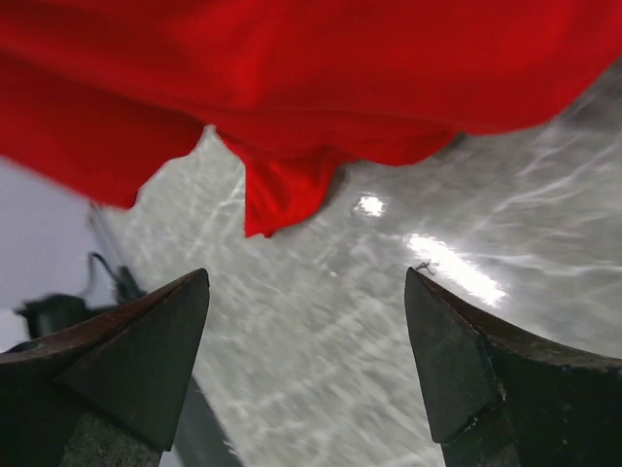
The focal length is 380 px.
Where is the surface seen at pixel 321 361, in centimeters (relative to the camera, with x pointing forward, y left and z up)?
(32.0, -0.2, -10.9)

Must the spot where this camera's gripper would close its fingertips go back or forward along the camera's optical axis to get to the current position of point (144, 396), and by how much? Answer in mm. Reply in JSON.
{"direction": "back", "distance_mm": 54}

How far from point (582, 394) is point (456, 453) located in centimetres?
5.5

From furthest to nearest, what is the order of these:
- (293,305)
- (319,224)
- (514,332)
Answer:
(293,305), (319,224), (514,332)

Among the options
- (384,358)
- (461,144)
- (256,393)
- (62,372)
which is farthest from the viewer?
(256,393)

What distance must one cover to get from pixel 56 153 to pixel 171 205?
0.379 meters

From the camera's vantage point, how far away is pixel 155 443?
4.01 inches

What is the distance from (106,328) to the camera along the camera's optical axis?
8.9 cm

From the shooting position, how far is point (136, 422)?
0.300ft

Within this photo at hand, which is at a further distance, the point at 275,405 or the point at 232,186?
the point at 232,186

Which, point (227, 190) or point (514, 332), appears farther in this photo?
point (227, 190)

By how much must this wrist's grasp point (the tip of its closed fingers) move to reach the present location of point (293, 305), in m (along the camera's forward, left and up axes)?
(0.192, 0.016, -0.047)

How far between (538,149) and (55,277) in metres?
0.892

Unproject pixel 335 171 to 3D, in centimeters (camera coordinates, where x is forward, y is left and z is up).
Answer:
(30.0, -1.4, 4.7)

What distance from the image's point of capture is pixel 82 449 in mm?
74

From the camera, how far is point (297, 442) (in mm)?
344

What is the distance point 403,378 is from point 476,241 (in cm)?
10.9

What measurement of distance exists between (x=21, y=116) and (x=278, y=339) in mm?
278

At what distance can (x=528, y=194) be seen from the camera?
0.676ft

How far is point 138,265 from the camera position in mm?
592

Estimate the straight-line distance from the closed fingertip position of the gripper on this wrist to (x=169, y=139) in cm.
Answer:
8.3

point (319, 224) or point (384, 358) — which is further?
point (319, 224)

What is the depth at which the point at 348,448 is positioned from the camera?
0.302 metres

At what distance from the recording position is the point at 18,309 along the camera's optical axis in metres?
0.467

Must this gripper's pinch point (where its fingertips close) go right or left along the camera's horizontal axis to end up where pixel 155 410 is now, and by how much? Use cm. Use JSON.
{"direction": "left", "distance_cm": 3.8}

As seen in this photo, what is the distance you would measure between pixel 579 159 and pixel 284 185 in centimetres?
20.7

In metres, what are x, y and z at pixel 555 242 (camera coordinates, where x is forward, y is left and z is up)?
(0.198, -0.124, -0.006)
